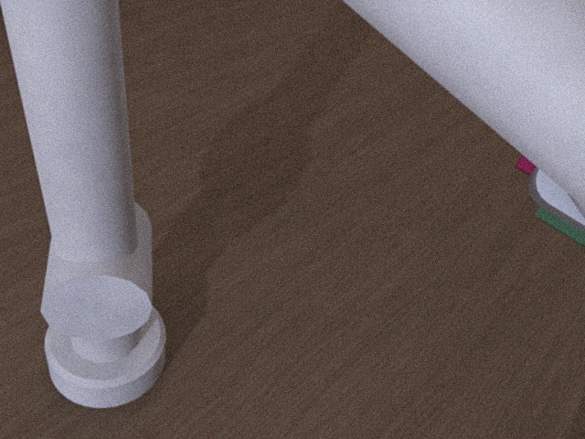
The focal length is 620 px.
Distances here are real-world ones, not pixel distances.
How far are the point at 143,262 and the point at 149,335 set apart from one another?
0.308ft

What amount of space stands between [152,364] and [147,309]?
0.255ft

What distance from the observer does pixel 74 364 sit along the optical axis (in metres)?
0.442

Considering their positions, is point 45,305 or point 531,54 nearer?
point 531,54

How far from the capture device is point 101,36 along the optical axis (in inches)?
11.11

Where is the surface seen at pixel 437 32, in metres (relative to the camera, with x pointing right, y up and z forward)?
(0.044, 0.056, 0.188)

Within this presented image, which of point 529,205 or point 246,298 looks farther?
point 529,205

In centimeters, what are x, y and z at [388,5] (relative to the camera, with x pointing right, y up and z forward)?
(2.9, 6.5, 19.1)

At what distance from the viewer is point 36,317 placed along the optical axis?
505 mm

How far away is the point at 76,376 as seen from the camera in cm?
43.6

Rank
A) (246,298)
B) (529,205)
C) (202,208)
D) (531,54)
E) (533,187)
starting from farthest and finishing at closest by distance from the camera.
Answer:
(529,205), (202,208), (246,298), (533,187), (531,54)

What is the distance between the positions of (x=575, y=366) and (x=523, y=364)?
0.163 ft

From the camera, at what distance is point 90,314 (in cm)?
39.0

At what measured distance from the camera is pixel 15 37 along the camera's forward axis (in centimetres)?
27.7

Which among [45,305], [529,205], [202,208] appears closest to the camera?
[45,305]

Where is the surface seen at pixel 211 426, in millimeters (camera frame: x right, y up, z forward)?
(-60, -153, 462)

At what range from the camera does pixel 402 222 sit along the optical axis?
657mm

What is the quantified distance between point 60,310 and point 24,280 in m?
0.170

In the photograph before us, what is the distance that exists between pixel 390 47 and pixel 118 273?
2.234 ft

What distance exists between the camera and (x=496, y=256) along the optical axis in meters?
0.642

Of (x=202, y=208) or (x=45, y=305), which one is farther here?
(x=202, y=208)

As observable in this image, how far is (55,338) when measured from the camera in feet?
1.491

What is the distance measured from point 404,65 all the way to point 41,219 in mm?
555
